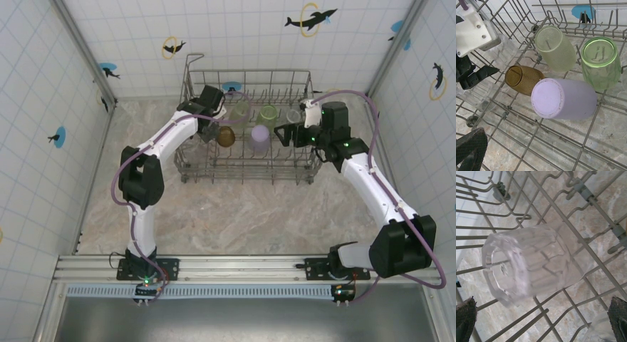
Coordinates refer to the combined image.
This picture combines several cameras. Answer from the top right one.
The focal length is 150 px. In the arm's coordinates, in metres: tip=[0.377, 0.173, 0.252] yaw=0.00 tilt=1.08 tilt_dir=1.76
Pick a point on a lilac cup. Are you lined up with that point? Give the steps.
Lilac cup: at (563, 99)
Where the gripper would land if lowered straight down: (597, 164)
Offset right in the picture ≈ -0.019 m
Offset up in the picture ≈ 0.071 m
Picture right, in the arm's axes = (cos(yaw), sin(yaw)) = (cos(0.00), sin(0.00)) = (1.000, 0.000)
Picture up, in the arm's axes = (-sin(yaw), cos(yaw)) = (0.000, 1.000)
Move = offset right × picture right + offset up × picture up = -0.019 × (1.000, 0.000) + 0.071 × (0.000, 1.000) = (-0.019, 0.071) m
Target = tip + move = (0.377, 0.173) + (-0.019, 0.071) = (0.358, 0.244) m
Length of the move = √((-0.019)² + 0.071²) = 0.073 m
Lined up (within 0.02 m)? 0.073 ≥ 0.02, so no
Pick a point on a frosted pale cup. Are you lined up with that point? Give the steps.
Frosted pale cup: at (555, 48)
Where the gripper would land if lowered straight down: (597, 164)
Offset right in the picture ≈ -0.035 m
Offset up in the picture ≈ 0.190 m
Picture right, in the arm's axes = (cos(yaw), sin(yaw)) = (cos(0.00), sin(0.00)) = (1.000, 0.000)
Picture up, in the arm's axes = (-sin(yaw), cos(yaw)) = (0.000, 1.000)
Move = offset right × picture right + offset up × picture up = -0.035 × (1.000, 0.000) + 0.190 × (0.000, 1.000) = (-0.035, 0.190) m
Target = tip + move = (0.377, 0.173) + (-0.035, 0.190) = (0.342, 0.363) m
Length of the move = √((-0.035)² + 0.190²) = 0.193 m
Lined up (within 0.02 m)? 0.193 ≥ 0.02, so no
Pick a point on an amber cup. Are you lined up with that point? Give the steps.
Amber cup: at (522, 79)
Where the gripper would land if lowered straight down: (597, 164)
Offset right in the picture ≈ -0.121 m
Offset up in the picture ≈ 0.156 m
Picture right, in the arm's axes = (cos(yaw), sin(yaw)) = (cos(0.00), sin(0.00)) = (1.000, 0.000)
Picture up, in the arm's axes = (-sin(yaw), cos(yaw)) = (0.000, 1.000)
Move = offset right × picture right + offset up × picture up = -0.121 × (1.000, 0.000) + 0.156 × (0.000, 1.000) = (-0.121, 0.156) m
Target = tip + move = (0.377, 0.173) + (-0.121, 0.156) = (0.256, 0.329) m
Length of the move = √((-0.121)² + 0.156²) = 0.197 m
Lined up (within 0.02 m)? 0.197 ≥ 0.02, so no
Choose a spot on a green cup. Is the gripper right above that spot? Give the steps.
Green cup: at (600, 61)
Where the gripper would land if lowered straight down: (597, 164)
Offset right in the picture ≈ 0.042 m
Offset up in the picture ≈ 0.149 m
Picture right, in the arm's axes = (cos(yaw), sin(yaw)) = (cos(0.00), sin(0.00)) = (1.000, 0.000)
Picture up, in the arm's axes = (-sin(yaw), cos(yaw)) = (0.000, 1.000)
Move = offset right × picture right + offset up × picture up = 0.042 × (1.000, 0.000) + 0.149 × (0.000, 1.000) = (0.042, 0.149) m
Target = tip + move = (0.377, 0.173) + (0.042, 0.149) = (0.419, 0.322) m
Length of the move = √(0.042² + 0.149²) = 0.155 m
Lined up (within 0.02 m)? 0.155 ≥ 0.02, so no
